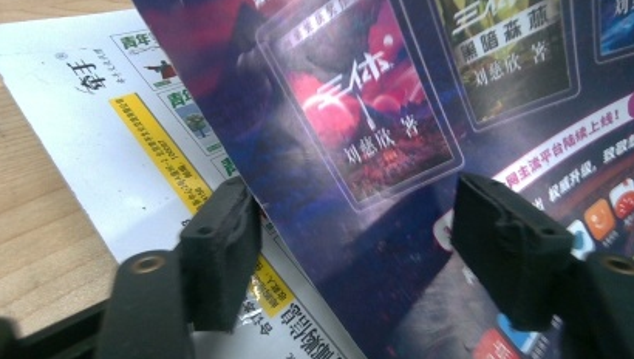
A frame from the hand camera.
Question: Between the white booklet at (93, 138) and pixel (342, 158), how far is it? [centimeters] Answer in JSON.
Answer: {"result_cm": 7.9}

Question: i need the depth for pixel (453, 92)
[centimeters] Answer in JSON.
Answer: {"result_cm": 9.0}

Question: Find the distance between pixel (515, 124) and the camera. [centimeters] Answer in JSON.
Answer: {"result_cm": 9.6}

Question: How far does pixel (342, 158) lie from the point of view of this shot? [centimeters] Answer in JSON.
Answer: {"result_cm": 8.9}

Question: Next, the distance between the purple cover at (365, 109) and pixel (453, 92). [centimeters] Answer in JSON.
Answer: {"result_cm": 2.5}

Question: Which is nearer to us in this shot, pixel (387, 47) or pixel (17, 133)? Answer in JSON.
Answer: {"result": "pixel (387, 47)"}

